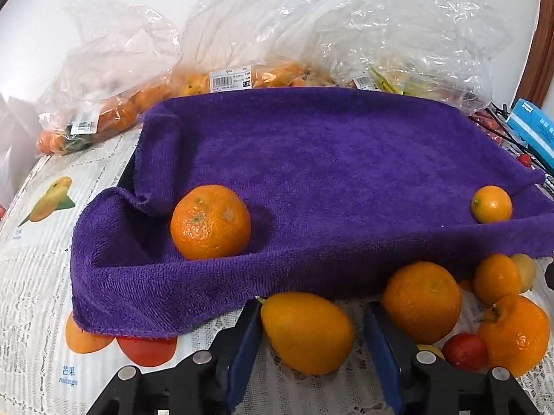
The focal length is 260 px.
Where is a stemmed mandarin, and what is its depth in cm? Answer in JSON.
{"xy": [515, 334], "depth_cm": 8.9}
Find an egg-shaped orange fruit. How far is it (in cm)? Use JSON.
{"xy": [308, 332], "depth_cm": 9.6}
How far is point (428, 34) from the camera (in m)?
0.199
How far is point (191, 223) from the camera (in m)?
0.113
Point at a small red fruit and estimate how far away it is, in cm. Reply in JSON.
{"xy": [466, 351], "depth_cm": 9.8}
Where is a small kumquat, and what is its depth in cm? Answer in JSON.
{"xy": [491, 204], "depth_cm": 15.9}
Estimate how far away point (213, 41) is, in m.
0.201
